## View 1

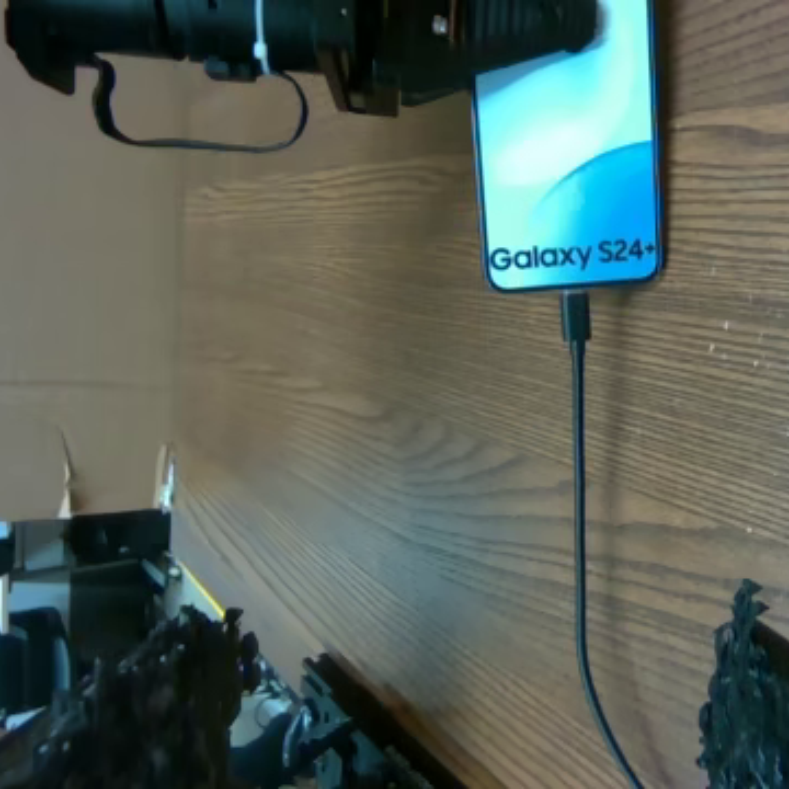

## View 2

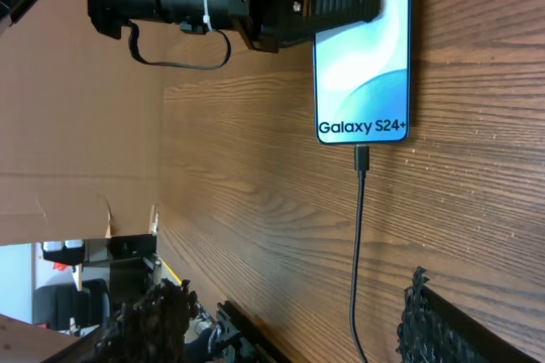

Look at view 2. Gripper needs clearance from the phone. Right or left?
Left.
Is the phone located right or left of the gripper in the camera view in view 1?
Right.
